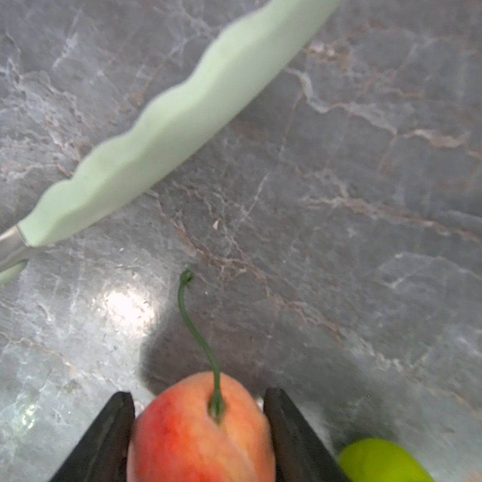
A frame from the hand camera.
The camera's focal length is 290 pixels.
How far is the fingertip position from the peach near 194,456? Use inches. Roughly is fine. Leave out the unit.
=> 1
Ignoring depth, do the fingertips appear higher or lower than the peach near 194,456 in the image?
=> higher
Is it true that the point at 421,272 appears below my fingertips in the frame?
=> no
